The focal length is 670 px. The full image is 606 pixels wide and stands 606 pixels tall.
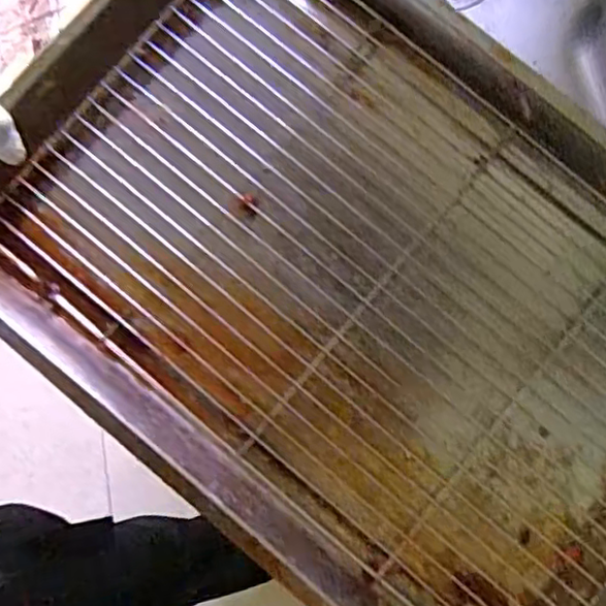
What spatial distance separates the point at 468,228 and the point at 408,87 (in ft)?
0.412

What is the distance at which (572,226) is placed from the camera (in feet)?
1.681

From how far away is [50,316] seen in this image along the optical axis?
1.790ft

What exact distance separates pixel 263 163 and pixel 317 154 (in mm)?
43

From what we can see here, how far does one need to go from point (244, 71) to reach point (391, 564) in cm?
40.2

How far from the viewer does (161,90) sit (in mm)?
548

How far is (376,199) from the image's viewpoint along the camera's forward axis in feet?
1.753

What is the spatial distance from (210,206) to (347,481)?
238 mm

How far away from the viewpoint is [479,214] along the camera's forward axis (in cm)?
53.0

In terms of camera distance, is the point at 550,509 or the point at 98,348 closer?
the point at 550,509

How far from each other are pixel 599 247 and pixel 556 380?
111mm

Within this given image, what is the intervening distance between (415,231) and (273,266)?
116 millimetres

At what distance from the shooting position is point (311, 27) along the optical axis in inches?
21.70

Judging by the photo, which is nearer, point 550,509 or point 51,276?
point 550,509

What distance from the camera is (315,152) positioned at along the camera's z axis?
0.543 metres

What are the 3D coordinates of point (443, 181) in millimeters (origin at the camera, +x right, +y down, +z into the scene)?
(118, -100, 539)

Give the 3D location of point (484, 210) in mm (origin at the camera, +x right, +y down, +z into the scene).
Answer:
(150, -76, 529)

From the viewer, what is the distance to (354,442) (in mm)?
513

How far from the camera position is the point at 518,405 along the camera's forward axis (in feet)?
1.647

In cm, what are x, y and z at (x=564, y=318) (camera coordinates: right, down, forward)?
(21.0, 1.2, 51.2)
